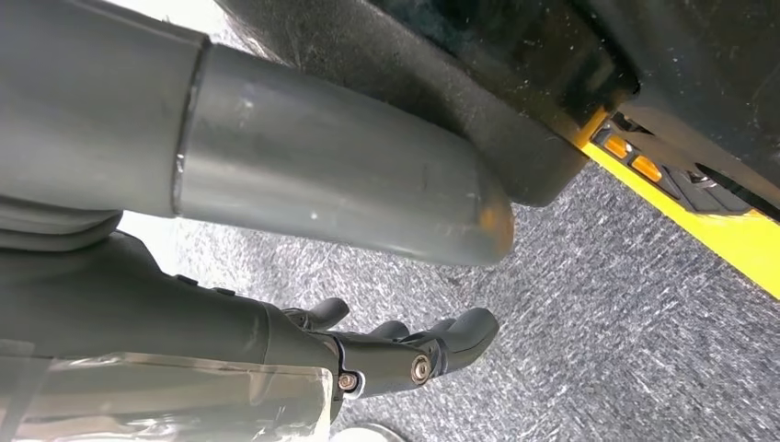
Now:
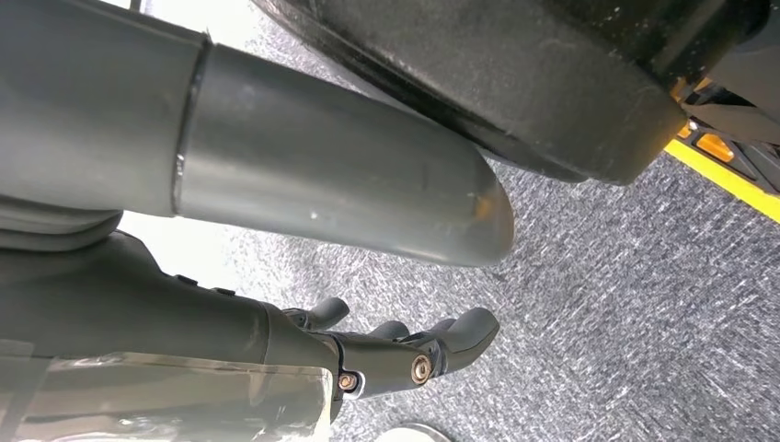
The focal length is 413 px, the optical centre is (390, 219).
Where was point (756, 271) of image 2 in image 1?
[677, 280]
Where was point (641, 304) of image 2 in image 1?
[581, 308]
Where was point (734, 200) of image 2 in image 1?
[661, 216]
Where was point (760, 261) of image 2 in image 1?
[680, 271]
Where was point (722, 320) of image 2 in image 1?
[648, 324]
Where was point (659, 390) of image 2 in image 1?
[594, 388]
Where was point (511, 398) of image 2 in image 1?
[462, 397]
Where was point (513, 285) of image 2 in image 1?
[467, 290]
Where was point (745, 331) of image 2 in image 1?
[667, 334]
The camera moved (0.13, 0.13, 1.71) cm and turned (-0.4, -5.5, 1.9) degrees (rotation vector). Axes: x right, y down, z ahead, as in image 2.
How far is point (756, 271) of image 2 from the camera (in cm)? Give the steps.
Same point in image 1: (677, 280)
Lens distortion: small
Without the rotation = (677, 280) rotated by (0.4, 5.5, -1.9) degrees = (742, 271)
Disparity in x = 742 - 756 = -14 px
Pixels from centre = 742 - 390 = 352 px
Depth = (focal length · move right - pixels from centre · move ahead) / disparity = (413 · 0.13 - 352 · 1.71) / (-14) = (53.69 - 601.92) / (-14) = -548.23 / (-14) = 39.2 cm
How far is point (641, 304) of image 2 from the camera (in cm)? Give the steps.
Same point in image 1: (581, 308)
Lens distortion: small
Without the rotation = (581, 308) rotated by (0.4, 5.5, -1.9) degrees = (634, 302)
Disparity in x = 634 - 641 = -7 px, too small to triangulate
Depth ≈ 45.3 cm
